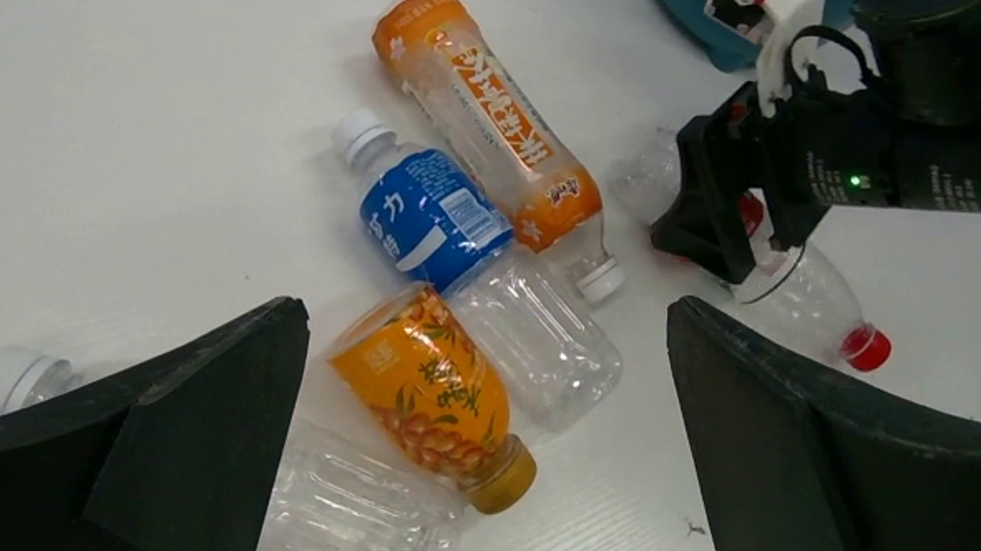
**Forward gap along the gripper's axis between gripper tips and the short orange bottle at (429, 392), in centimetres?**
5.0

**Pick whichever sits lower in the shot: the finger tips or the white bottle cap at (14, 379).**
The white bottle cap at (14, 379).

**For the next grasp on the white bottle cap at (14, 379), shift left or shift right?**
left

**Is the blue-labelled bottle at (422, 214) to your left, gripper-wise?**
Yep.

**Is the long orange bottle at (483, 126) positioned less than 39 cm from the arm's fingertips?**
Yep.

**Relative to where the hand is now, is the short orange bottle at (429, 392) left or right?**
left

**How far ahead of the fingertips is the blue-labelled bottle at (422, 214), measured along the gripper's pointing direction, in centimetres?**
14.1

